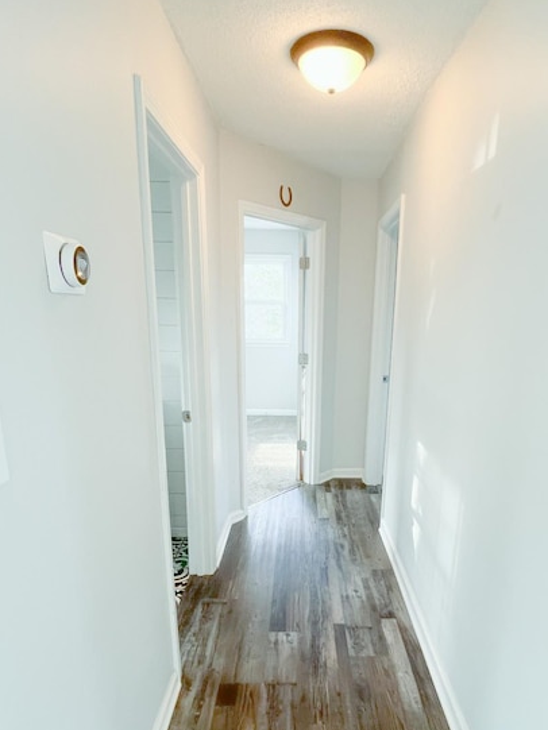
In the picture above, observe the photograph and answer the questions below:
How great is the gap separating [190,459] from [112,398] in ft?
3.83

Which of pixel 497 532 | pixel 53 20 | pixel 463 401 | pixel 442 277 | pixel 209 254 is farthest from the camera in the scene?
pixel 209 254

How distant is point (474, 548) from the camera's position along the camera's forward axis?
135 centimetres

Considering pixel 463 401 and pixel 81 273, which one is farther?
pixel 463 401

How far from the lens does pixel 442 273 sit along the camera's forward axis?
1870 millimetres

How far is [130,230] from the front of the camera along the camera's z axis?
137cm

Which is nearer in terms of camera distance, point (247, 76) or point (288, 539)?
point (247, 76)

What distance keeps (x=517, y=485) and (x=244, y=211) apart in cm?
221

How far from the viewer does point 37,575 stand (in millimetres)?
835

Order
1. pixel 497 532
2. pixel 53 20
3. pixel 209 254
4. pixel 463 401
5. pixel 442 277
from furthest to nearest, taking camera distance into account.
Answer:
pixel 209 254, pixel 442 277, pixel 463 401, pixel 497 532, pixel 53 20

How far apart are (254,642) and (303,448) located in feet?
6.41

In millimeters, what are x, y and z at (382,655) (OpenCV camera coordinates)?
(460, 1230, 1781)

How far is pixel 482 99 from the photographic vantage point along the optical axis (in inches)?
60.5

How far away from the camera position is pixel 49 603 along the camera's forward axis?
0.87 metres

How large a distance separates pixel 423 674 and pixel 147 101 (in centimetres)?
220

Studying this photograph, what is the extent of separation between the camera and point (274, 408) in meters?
6.02

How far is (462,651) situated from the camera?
1.41m

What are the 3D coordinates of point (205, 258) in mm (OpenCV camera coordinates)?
(-302, -467, 2291)

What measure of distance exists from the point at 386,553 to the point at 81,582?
2033 millimetres

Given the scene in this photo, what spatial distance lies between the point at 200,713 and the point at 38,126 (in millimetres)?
1763

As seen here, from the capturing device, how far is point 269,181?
2.91 meters

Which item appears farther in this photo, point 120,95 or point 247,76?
point 247,76

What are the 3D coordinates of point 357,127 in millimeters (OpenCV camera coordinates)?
(435, -1162, 2518)
